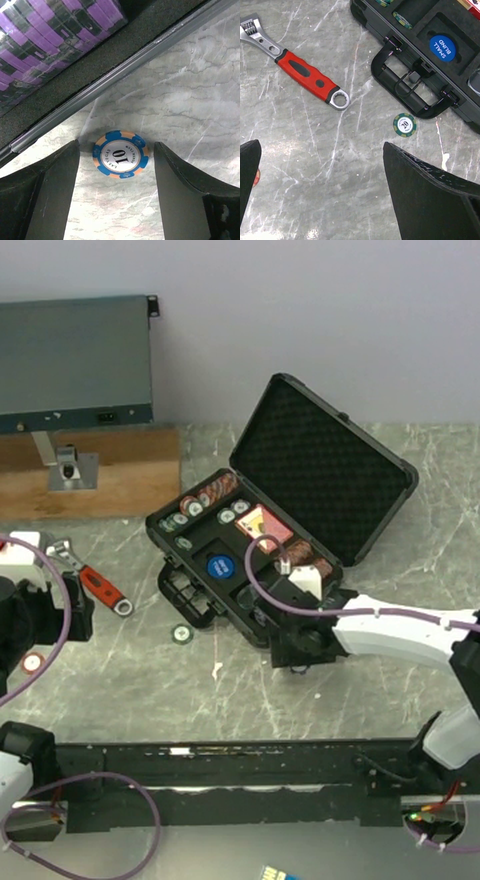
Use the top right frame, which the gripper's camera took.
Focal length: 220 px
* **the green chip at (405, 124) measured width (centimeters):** 4.1
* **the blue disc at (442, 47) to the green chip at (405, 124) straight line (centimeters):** 13.9
